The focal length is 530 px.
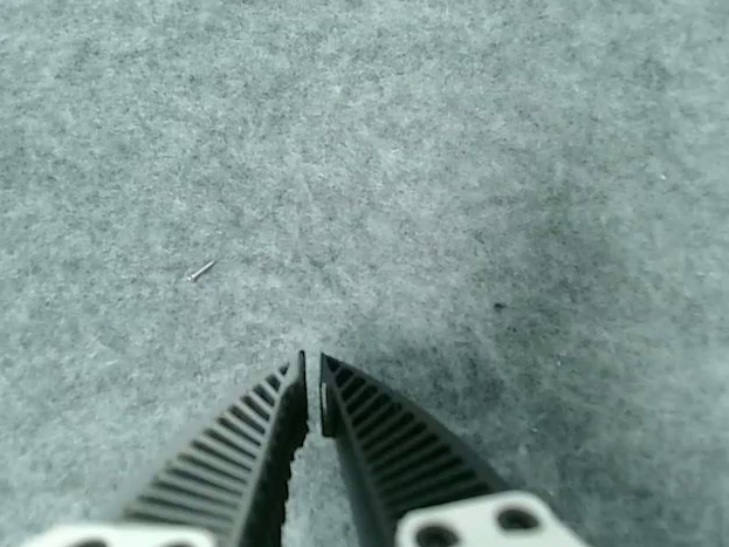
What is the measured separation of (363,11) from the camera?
151 millimetres

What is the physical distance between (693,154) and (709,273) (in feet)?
0.107

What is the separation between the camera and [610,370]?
14.2 cm

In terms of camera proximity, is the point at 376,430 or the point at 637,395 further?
the point at 637,395

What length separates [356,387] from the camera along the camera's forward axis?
11.2 centimetres

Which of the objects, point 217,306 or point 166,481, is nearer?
point 166,481

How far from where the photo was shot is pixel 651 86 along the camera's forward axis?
149 millimetres

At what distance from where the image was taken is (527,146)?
0.487 ft

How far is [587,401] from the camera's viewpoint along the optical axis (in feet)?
0.460

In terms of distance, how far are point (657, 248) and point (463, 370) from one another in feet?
0.202

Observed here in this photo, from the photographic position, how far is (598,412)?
14.0cm

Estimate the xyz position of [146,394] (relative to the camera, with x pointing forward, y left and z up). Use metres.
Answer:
(0.139, 0.057, -0.032)

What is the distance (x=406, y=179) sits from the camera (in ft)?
0.484

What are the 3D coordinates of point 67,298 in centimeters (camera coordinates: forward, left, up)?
(13.8, 7.8, -0.6)

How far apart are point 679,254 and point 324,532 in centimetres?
11.7

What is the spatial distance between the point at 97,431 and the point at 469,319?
0.102 metres

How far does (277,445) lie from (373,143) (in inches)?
3.44

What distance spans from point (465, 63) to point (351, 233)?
58mm

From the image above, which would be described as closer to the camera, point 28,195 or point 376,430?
point 376,430

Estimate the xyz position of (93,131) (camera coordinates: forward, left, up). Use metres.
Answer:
(0.142, 0.073, 0.038)

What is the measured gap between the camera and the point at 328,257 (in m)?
0.144
